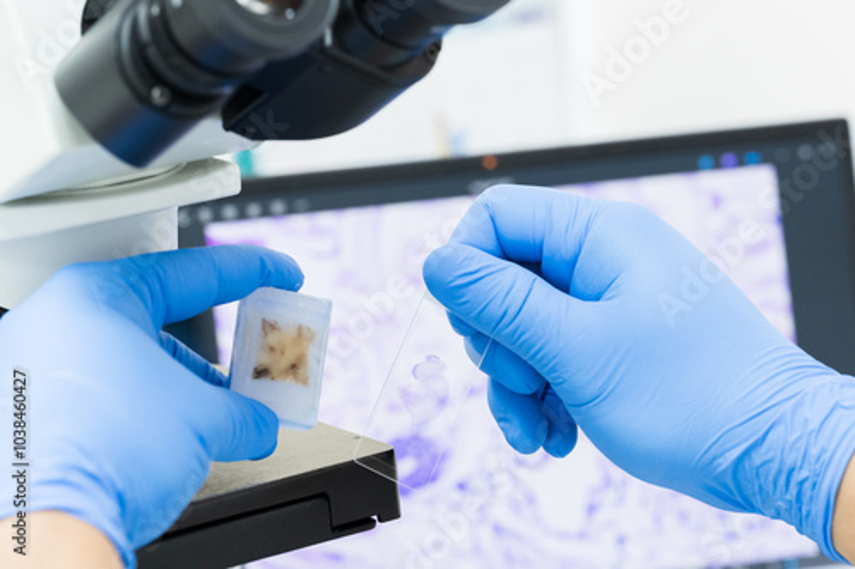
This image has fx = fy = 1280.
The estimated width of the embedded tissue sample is 1.5 cm.
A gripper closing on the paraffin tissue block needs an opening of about 2.6 cm.
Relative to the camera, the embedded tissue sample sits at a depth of 35.8 cm.
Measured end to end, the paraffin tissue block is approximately 3.9 cm.
